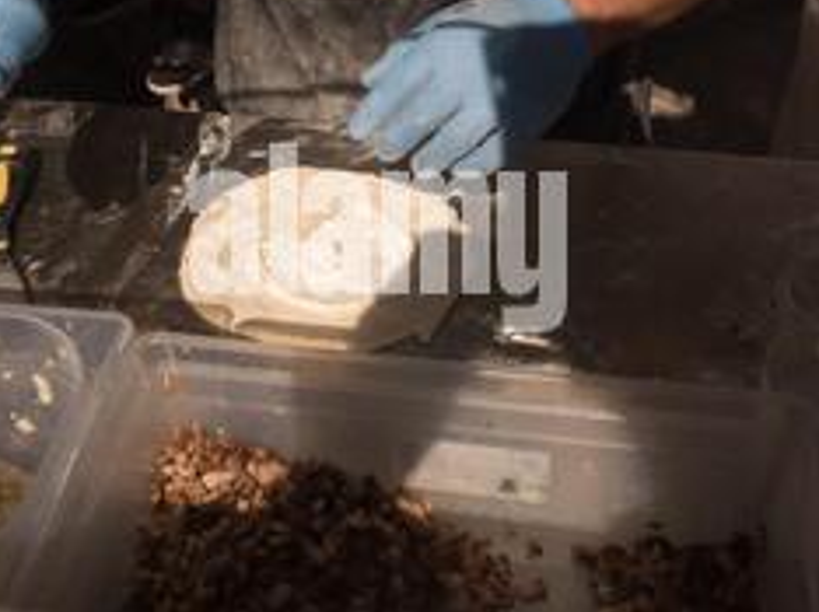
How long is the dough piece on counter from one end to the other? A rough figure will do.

19 cm

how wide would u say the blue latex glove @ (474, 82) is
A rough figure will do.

11 cm

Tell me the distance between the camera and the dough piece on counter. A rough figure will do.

102 cm

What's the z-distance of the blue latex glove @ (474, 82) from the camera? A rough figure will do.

99 cm

